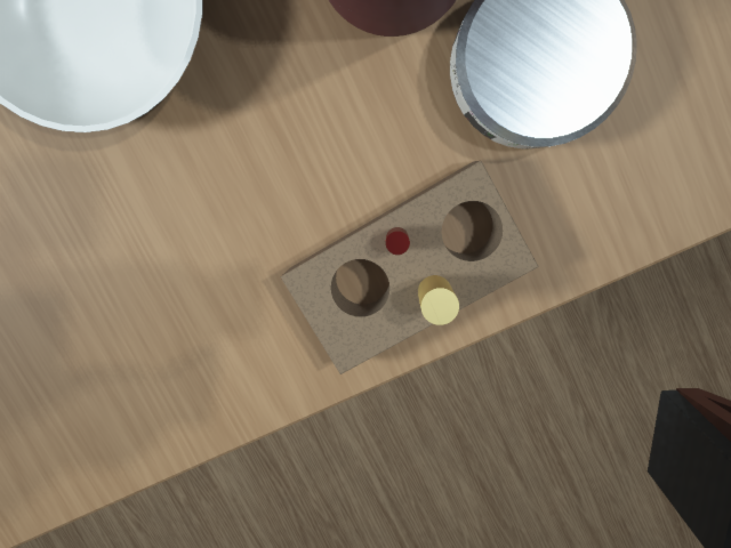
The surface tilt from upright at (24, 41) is 52°.
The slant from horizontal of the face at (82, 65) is 0°.
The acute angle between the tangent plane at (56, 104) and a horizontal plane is 53°.
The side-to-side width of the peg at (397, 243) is 0.5 inches.
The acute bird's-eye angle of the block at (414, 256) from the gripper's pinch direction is 29°.
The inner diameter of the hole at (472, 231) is 1.2 inches.
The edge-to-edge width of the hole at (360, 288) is 1.2 inches.
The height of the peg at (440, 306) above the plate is 1.3 inches.
